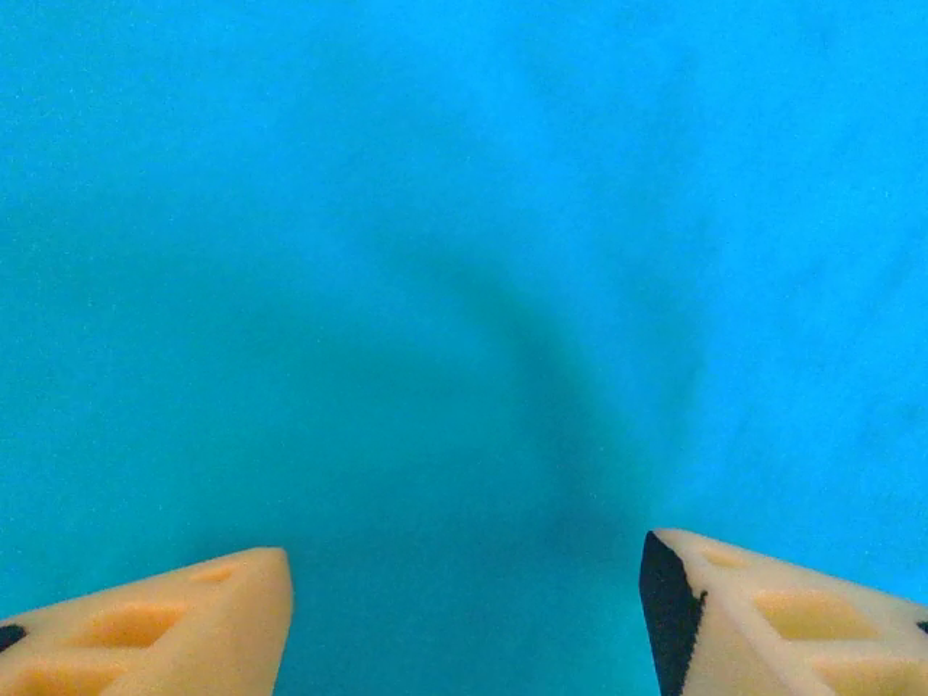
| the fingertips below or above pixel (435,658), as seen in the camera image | above |
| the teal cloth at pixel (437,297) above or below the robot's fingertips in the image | above |
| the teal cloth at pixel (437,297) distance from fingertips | 4 cm |
